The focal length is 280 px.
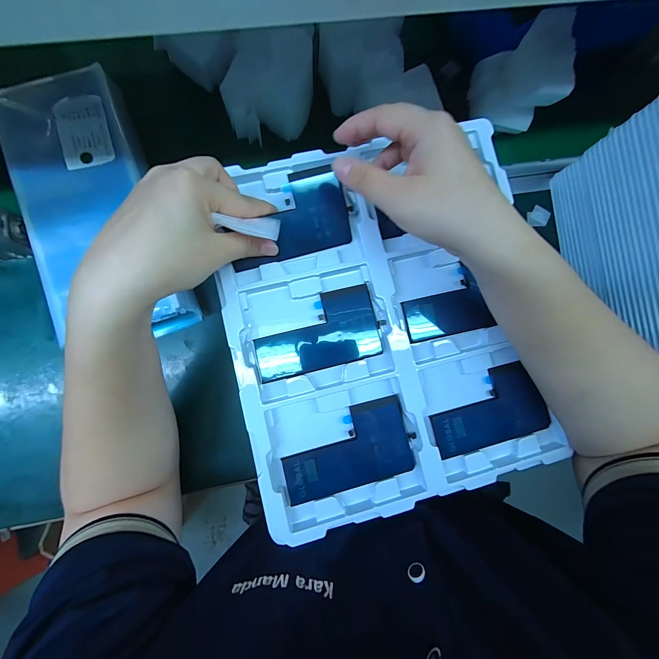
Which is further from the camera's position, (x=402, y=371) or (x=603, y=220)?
(x=603, y=220)

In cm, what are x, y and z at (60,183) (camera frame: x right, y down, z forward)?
(-28.6, -15.5, 29.8)

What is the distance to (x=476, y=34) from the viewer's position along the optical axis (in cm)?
36.4

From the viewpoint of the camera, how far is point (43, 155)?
0.982 feet

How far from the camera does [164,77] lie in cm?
36.2

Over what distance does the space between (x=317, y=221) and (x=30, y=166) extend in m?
0.319

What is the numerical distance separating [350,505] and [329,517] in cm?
2.0

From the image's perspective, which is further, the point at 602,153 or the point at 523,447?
the point at 602,153

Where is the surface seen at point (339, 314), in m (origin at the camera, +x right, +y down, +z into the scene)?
(0.009, -0.014, 0.252)

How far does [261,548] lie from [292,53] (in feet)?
1.620

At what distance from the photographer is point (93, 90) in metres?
0.321

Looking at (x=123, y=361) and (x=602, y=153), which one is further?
(x=602, y=153)

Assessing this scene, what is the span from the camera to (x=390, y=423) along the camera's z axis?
245 millimetres

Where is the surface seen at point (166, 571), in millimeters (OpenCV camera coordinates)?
(-113, 168, 195)

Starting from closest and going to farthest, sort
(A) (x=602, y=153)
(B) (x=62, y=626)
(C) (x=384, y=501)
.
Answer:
(B) (x=62, y=626) → (C) (x=384, y=501) → (A) (x=602, y=153)

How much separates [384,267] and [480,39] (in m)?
0.371

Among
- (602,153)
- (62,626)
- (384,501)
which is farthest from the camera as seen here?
(602,153)

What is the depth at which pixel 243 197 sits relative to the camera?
213mm

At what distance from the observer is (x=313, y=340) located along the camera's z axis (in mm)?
247

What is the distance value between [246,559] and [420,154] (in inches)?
12.59

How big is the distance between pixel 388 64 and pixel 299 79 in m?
0.101

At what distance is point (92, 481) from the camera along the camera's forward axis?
0.222 metres

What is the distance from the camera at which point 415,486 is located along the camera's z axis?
243 millimetres
